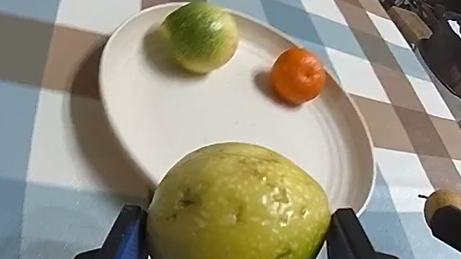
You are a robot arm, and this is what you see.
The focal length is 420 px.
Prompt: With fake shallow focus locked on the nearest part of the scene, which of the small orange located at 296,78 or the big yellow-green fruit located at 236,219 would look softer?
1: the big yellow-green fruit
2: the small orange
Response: 2

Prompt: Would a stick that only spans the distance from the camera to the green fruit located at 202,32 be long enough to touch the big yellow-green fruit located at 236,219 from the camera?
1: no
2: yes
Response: 2

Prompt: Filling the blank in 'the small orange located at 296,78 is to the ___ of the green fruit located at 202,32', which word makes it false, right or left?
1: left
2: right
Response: 1

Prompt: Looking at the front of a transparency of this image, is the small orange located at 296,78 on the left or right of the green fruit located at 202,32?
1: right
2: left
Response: 1

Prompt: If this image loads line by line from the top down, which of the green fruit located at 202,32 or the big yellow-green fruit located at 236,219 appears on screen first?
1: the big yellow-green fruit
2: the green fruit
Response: 2

